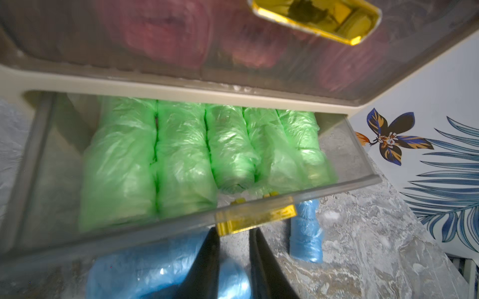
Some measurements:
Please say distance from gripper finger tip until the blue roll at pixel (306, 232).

15.7 centimetres.

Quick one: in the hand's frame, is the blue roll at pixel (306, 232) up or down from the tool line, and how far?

Down by 10.2 centimetres.

